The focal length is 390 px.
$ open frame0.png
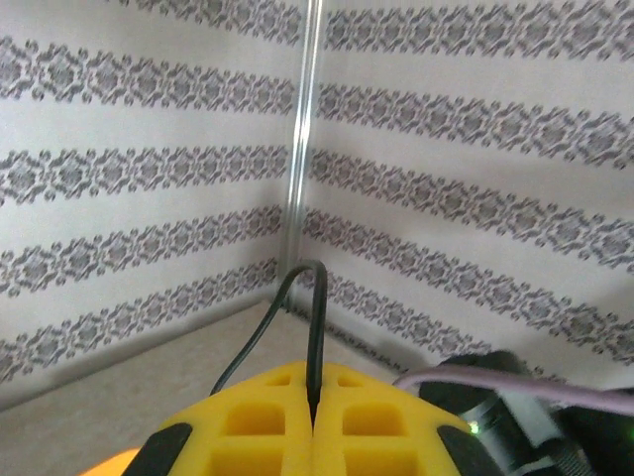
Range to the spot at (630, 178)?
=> 20.3in from the camera.
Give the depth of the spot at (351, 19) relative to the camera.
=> Approximately 29.0in.
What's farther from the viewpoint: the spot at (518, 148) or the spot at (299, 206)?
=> Farther: the spot at (299, 206)
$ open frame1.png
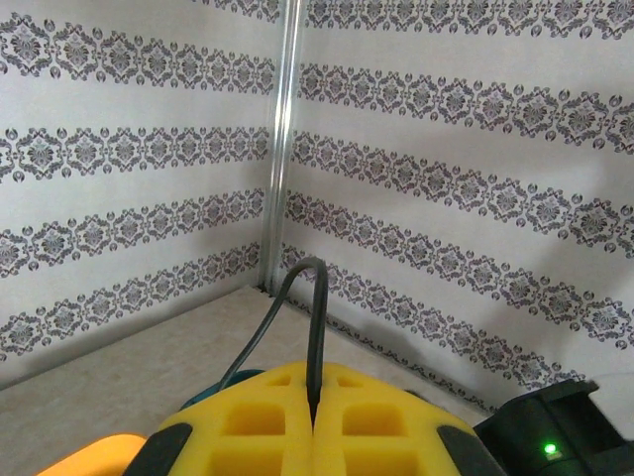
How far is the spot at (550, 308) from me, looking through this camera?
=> Close to 24.0in.
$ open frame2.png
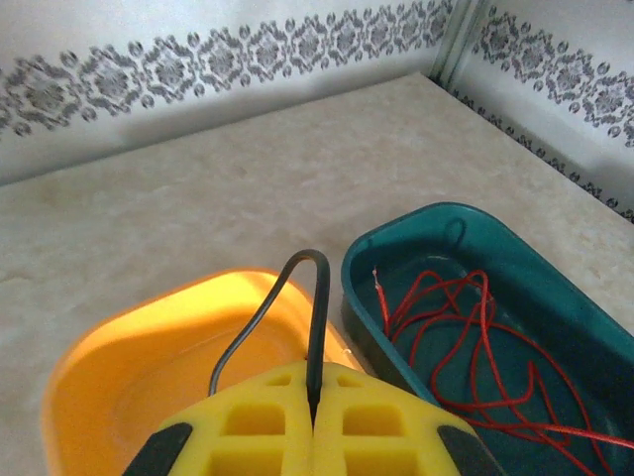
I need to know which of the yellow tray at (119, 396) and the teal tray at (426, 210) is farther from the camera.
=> the teal tray
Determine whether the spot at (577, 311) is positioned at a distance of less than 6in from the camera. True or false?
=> false
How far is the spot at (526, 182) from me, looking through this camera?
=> Looks like 19.0in.
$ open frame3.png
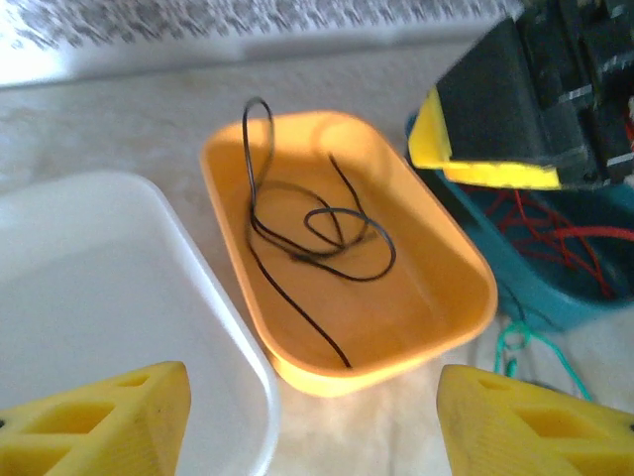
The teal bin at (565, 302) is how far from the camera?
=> 10.1in from the camera.
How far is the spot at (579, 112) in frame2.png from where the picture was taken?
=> I'd estimate 20.9in.
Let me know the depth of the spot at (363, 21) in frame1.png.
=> Estimated at 27.3in.
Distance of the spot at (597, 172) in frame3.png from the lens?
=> Somewhere near 6.4in.
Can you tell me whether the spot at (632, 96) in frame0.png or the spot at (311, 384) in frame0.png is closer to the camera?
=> The spot at (311, 384) in frame0.png is nearer the lens.
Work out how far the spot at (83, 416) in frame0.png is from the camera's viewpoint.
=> Depth: 22.5in.
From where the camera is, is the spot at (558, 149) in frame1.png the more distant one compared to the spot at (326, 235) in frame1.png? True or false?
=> false
